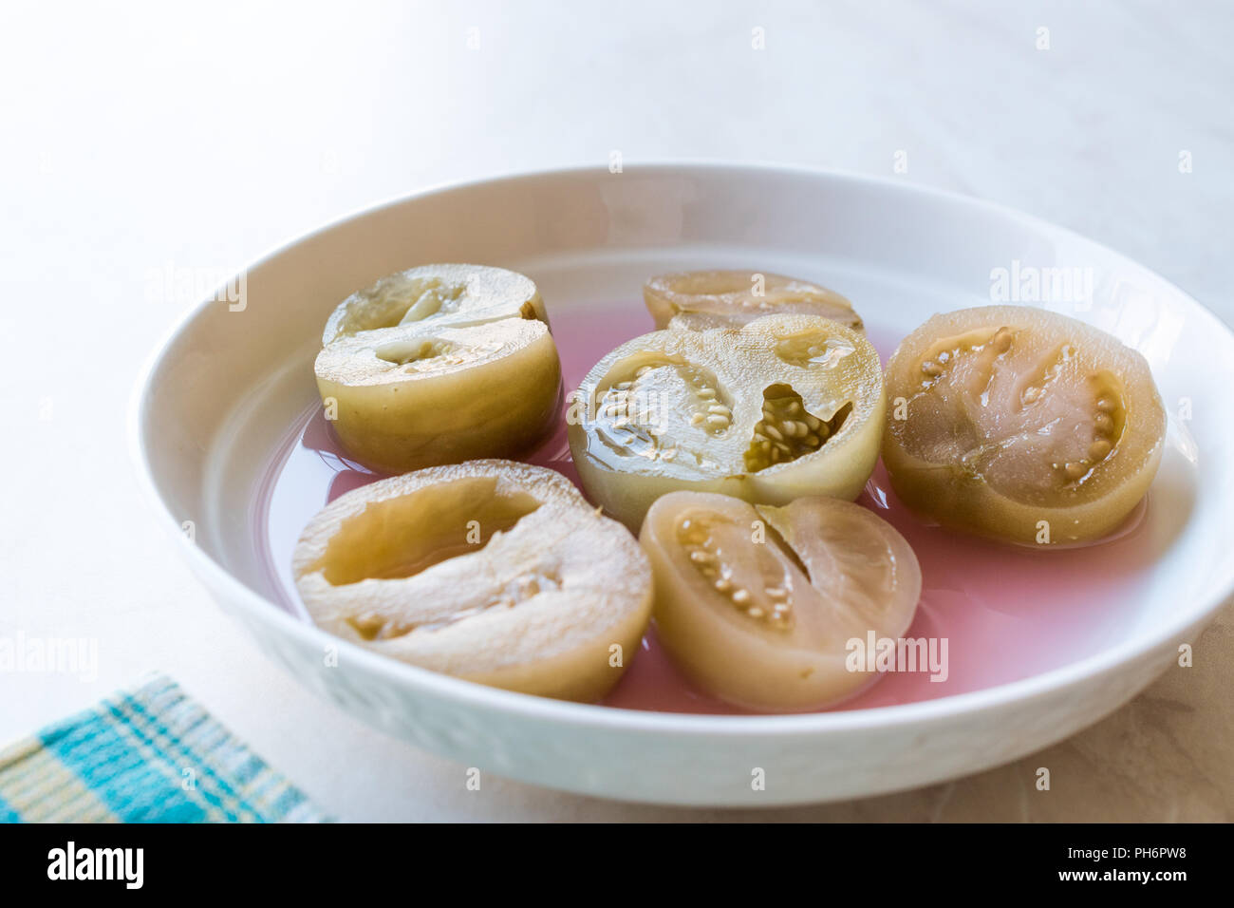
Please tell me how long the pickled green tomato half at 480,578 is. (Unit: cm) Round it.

6

